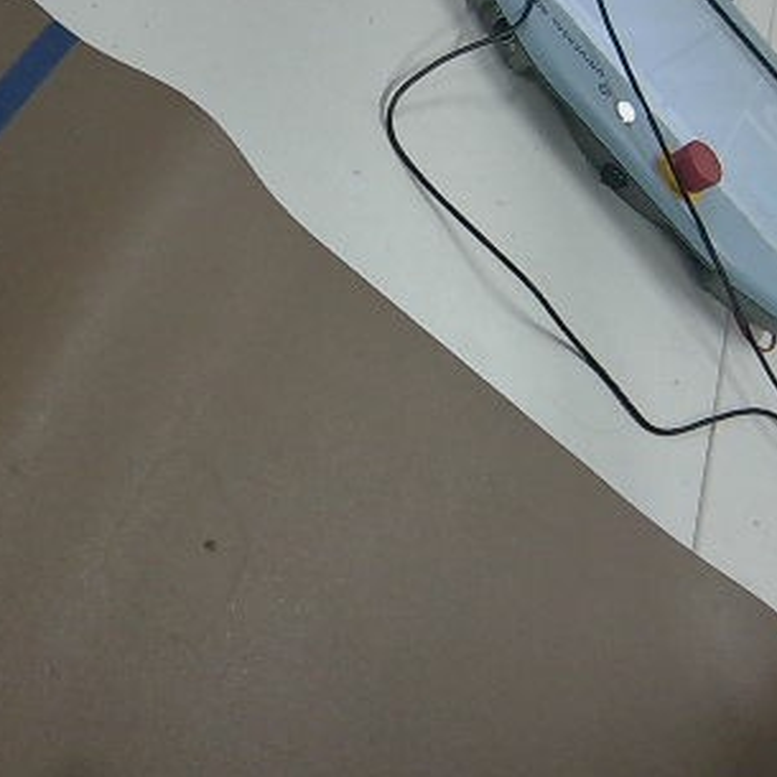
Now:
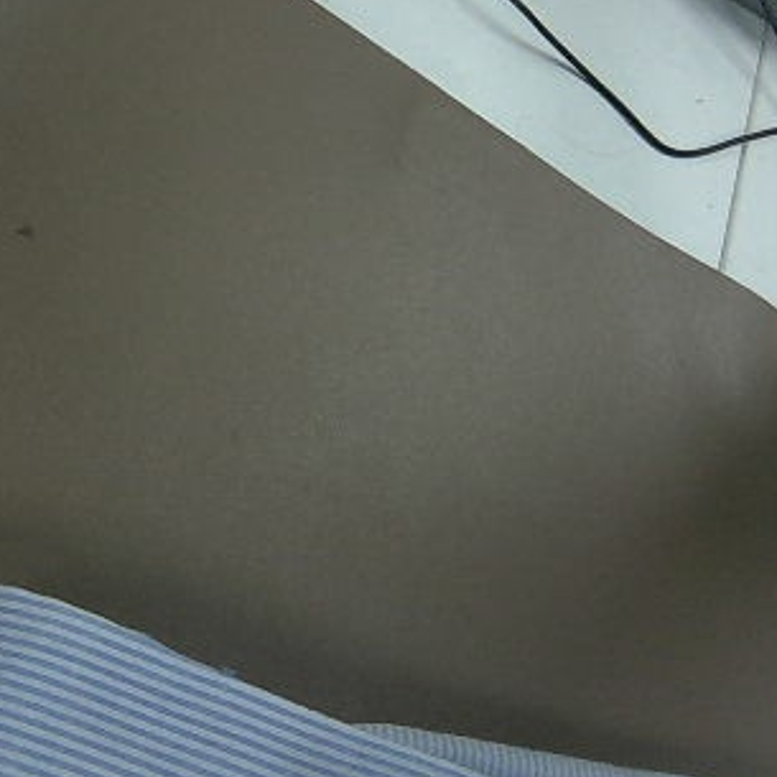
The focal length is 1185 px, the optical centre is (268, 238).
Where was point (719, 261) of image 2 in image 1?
[696, 537]
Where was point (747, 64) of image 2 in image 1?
[714, 348]
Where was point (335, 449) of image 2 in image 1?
[446, 751]
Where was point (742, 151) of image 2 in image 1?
[711, 431]
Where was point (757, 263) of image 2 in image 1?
[724, 537]
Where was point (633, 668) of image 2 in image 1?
out of view
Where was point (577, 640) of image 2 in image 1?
out of view
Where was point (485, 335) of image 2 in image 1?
[558, 641]
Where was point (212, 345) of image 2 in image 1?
[351, 652]
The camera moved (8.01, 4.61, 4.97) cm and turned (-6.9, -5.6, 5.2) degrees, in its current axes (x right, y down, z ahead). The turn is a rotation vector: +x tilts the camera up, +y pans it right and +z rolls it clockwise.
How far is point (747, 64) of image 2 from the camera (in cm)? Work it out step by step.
Match in image 1: (714, 348)
Lens distortion: small
With the camera's turn undone = (714, 348) rotated by (6.9, 5.6, -5.2) degrees = (853, 159)
Parallax in x = 853 − 747 = 106 px
Pixels from centre = 853 − 268 = 585 px
Depth = (focal length × move right − pixels from centre × move ahead) ÷ parallax = (1185 × 8.01 − 585 × 4.97) ÷ 106 = (9491.85 − 2907.45) ÷ 106 = 6584.4 ÷ 106 = 62.1 cm
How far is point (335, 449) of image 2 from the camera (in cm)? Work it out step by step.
Match in image 1: (446, 751)
Lens distortion: small
With the camera's turn undone = (446, 751) rotated by (6.9, 5.6, -5.2) degrees = (595, 575)
Parallax in x = 595 − 335 = 260 px
Pixels from centre = 595 − 268 = 327 px
Depth = (focal length × move right − pixels from centre × move ahead) ÷ parallax = (1185 × 8.01 − 327 × 4.97) ÷ 260 = (9491.85 − 1625.19) ÷ 260 = 7866.66 ÷ 260 = 30.3 cm
